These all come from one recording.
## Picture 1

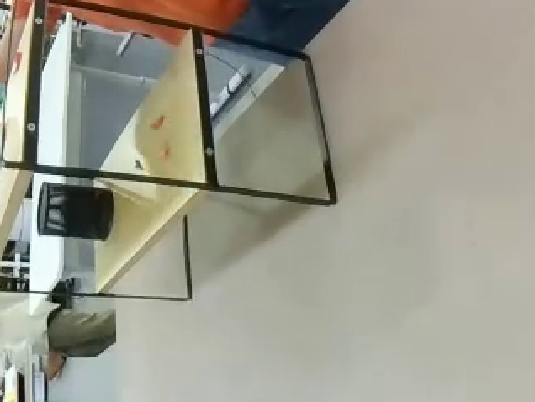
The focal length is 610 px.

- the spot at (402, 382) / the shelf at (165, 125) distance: 0.391 meters
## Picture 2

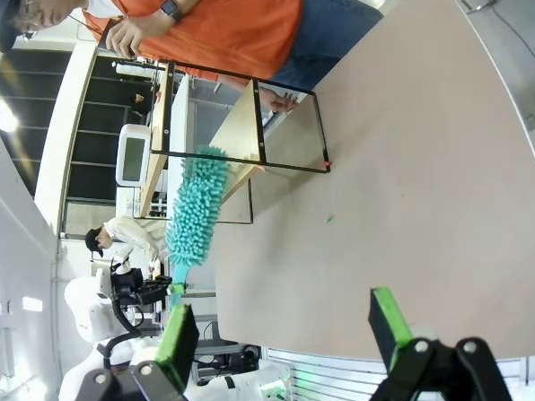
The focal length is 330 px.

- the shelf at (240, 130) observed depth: 0.677 meters
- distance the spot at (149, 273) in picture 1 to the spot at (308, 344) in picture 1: 0.544 meters
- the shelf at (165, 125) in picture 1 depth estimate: 0.698 meters
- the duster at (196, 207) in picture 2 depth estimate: 0.674 meters
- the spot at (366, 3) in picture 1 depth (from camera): 0.661 meters
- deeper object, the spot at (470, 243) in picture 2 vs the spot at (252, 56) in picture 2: The spot at (252, 56) in picture 2
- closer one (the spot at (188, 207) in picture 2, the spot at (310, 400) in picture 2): The spot at (188, 207) in picture 2
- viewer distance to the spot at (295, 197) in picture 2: 0.778 meters
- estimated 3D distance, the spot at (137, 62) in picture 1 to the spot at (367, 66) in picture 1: 3.556 meters
